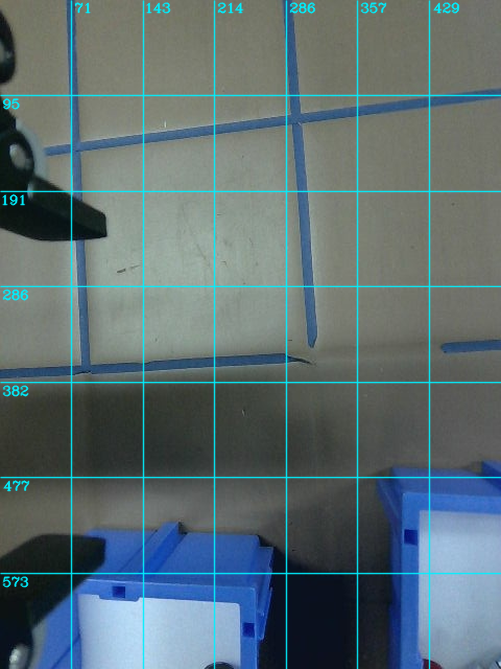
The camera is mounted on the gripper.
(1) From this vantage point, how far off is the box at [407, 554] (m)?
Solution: 0.33 m
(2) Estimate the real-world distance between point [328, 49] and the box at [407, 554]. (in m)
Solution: 0.47 m
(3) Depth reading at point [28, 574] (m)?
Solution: 0.11 m
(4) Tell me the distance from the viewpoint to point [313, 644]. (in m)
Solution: 0.47 m
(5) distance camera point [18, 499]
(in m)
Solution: 0.52 m
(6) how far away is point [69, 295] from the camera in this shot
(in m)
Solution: 0.52 m
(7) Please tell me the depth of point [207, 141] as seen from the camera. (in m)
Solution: 0.51 m
